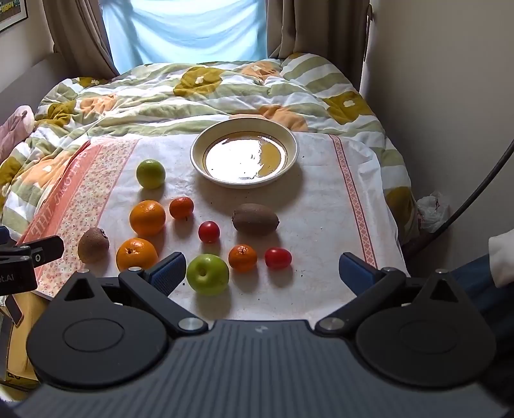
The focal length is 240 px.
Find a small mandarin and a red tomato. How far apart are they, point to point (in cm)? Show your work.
Small mandarin: pixel (243, 257), depth ≈ 29.8 cm
Red tomato: pixel (278, 258), depth ≈ 30.5 cm
Difference across the image ≈ 4.6 cm
Depth difference = 30.5 - 29.8 = 0.7 cm
Straight-line distance = √(difference across the image² + depth difference²) = √(4.6² + 0.7²) = 4.7 cm
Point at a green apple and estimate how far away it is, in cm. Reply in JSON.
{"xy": [208, 274], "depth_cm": 26.7}
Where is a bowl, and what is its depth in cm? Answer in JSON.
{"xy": [199, 141], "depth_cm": 45.1}
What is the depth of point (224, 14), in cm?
120.3
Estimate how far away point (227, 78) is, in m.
0.972
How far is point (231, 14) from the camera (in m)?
1.208
